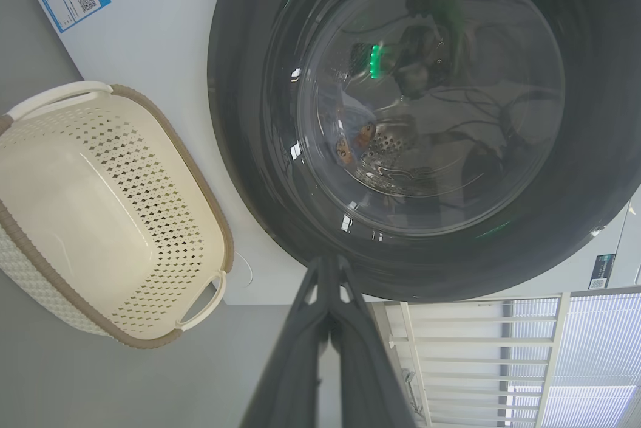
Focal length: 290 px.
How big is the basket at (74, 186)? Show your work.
True size ≈ 28.6 cm
Edges: (17, 105), (180, 334)
Size in pixels = √((180 - 17)² + (334 - 105)²) = 281 px
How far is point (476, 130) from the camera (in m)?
0.325
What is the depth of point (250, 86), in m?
0.316
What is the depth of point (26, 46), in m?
0.349
